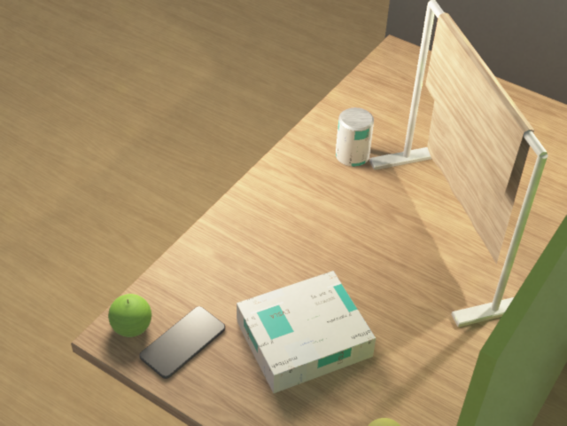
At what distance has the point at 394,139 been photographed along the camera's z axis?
79.62 inches

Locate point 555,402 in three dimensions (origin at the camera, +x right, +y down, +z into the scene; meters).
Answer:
(0.692, 0.480, 2.299)

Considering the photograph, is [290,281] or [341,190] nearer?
[290,281]

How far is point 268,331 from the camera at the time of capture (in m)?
1.580

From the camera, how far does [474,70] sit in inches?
61.27

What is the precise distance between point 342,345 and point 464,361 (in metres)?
0.230

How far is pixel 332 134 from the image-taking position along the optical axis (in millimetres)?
2029

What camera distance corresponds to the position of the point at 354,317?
160.6 centimetres

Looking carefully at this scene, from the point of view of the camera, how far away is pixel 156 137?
9.702 ft

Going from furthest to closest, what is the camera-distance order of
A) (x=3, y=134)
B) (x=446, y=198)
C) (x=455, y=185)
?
(x=3, y=134) > (x=446, y=198) > (x=455, y=185)

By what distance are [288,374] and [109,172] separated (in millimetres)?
1469

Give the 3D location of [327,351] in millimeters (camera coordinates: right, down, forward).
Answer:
(75, 237, 1554)

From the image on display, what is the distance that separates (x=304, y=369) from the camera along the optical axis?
5.072 feet

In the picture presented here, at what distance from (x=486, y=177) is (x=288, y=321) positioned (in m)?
0.430

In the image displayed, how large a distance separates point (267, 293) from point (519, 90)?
2.954ft

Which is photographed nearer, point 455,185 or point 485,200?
point 485,200

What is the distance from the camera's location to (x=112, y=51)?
3273 mm

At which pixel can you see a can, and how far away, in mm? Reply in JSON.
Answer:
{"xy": [354, 137], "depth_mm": 1892}
